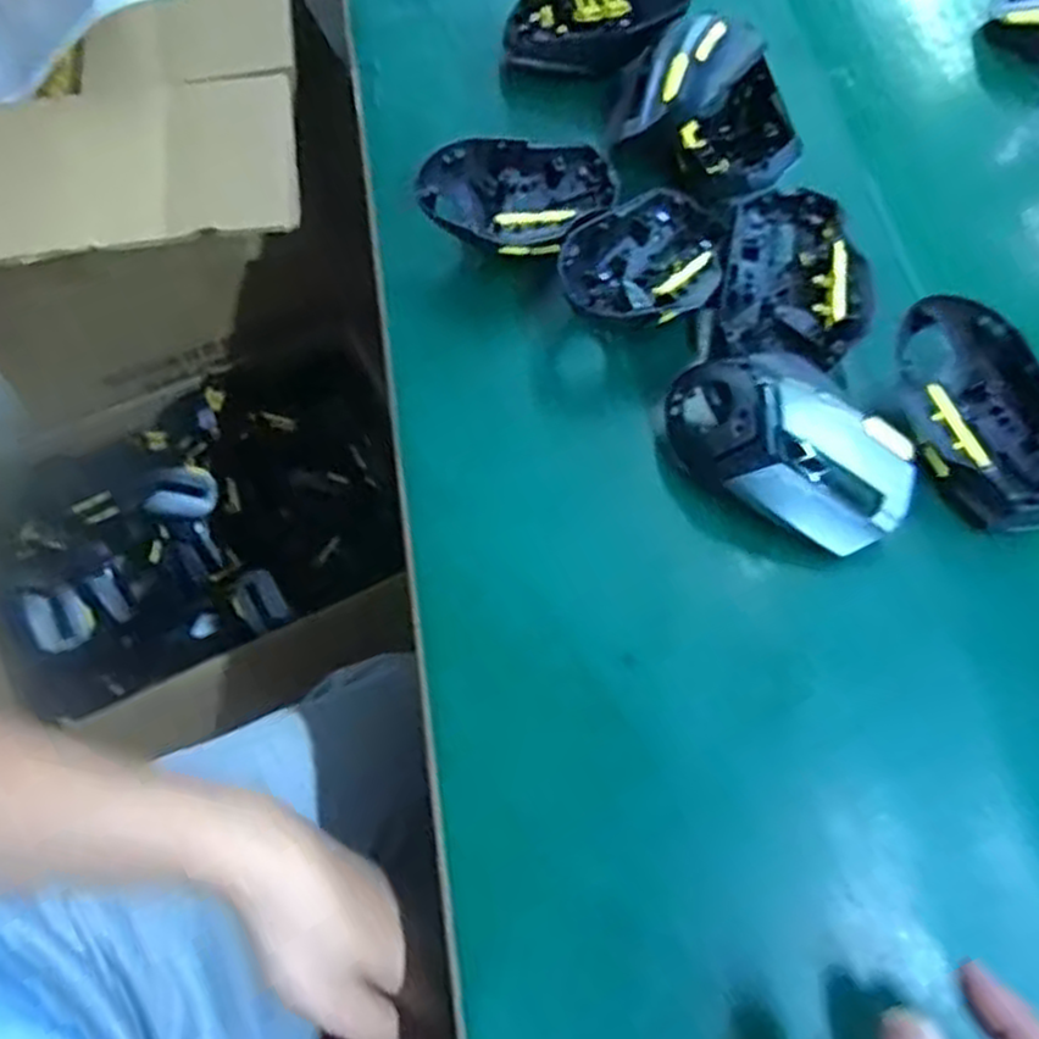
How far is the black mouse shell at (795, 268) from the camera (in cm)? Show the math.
Edge pixels: (821, 192), (822, 368)
Real size ≈ 9.3 cm
Size in the image = sqrt((822 - 821)^2 + (368 - 192)^2) = 176 px
Focal length ≈ 890 px
Distance = focal length * real size / size in the image = 890 * 9.3 / 176 = 47.0 cm
